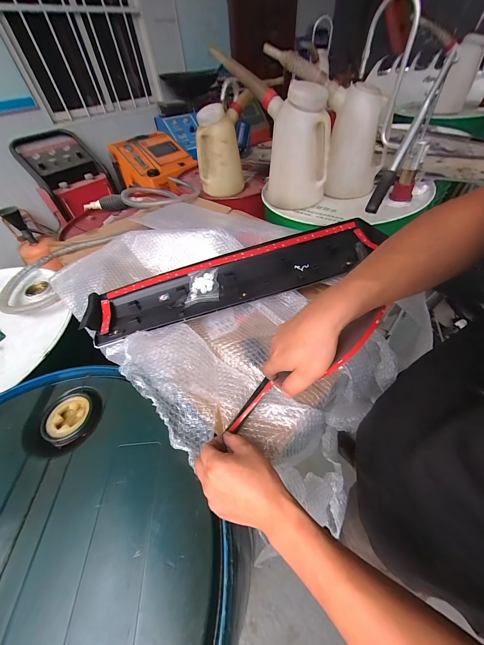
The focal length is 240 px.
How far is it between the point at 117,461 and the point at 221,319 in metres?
0.321

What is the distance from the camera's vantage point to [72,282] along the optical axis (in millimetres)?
610

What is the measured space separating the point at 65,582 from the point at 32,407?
0.915ft

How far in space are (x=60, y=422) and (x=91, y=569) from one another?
0.233 m

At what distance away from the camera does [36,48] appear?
56.55 inches

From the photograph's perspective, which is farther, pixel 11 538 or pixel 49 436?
pixel 49 436

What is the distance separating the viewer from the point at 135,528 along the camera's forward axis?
11.91 inches

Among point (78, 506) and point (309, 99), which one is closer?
point (78, 506)

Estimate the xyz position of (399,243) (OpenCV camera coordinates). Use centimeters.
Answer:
(18.1, -9.1, 27.2)

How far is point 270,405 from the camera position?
1.272 feet

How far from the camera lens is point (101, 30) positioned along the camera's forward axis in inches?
67.18

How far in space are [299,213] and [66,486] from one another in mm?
889

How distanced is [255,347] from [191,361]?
0.407ft

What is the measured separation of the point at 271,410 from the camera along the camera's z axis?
15.12 inches

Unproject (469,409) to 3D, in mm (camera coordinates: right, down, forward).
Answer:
(208, 79, 215)

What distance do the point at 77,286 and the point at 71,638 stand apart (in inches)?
23.88

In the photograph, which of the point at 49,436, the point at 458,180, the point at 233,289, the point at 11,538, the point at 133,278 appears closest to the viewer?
the point at 11,538

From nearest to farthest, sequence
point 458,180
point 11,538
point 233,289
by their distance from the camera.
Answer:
point 11,538, point 233,289, point 458,180

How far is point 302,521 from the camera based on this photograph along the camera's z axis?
23.2 cm

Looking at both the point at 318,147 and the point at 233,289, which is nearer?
the point at 233,289

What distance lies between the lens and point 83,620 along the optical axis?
0.844ft

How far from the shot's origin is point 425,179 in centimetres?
78.2

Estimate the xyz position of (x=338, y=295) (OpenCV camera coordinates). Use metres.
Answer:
(0.104, -0.029, 0.254)
